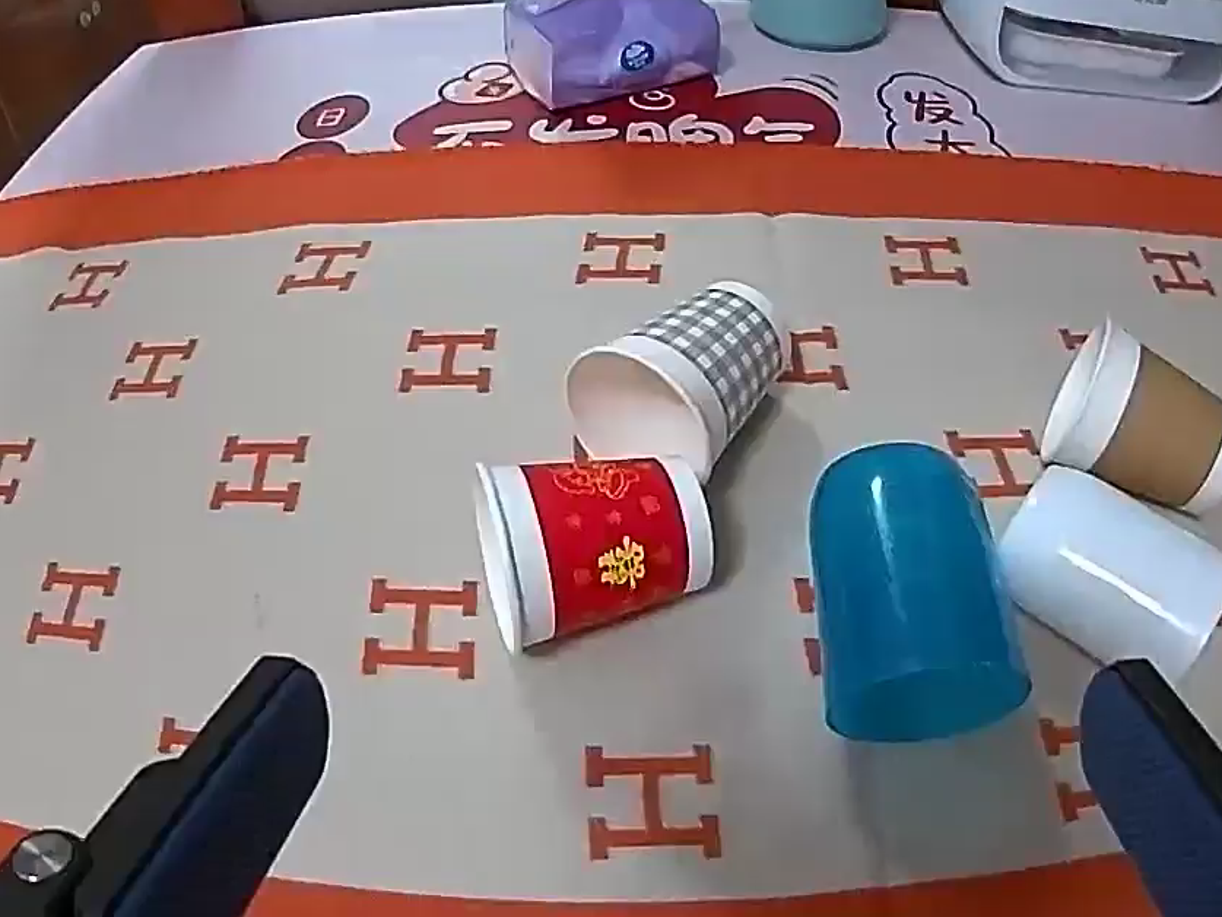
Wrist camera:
If you number the objects in this photo along a horizontal line so that the translucent blue plastic cup located at (920, 651) gets a smaller number than the purple tissue pack, do you start counting from the left or right? Answer: right
Which way do you tap the grey checked paper cup located at (669, 389), left or right in this view, to open the gap between it and the glossy white cup located at (1091, 559)? Answer: left
Rotate the picture so its right edge becomes the top. Is the purple tissue pack now below or above the glossy white cup located at (1091, 559)? Answer: below
Suppose a laser rangefinder on the camera measures both. Which reflection returns sooner, the purple tissue pack or the glossy white cup located at (1091, 559)? Answer: the glossy white cup
Does a tool sliding straight from the grey checked paper cup located at (669, 389) to the translucent blue plastic cup located at (920, 651) move toward the image's right edge? Answer: yes
